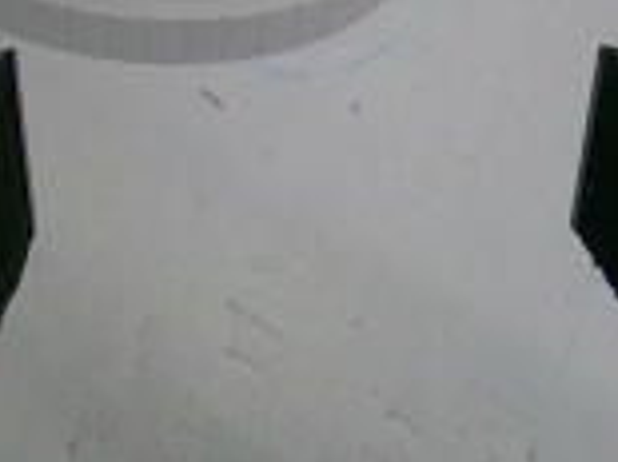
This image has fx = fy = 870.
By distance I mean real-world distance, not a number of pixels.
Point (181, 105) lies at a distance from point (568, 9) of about 5 in.
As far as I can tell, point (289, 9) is 9 in from the camera.
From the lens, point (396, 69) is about 9 in away.
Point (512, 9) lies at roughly 10 in from the camera.
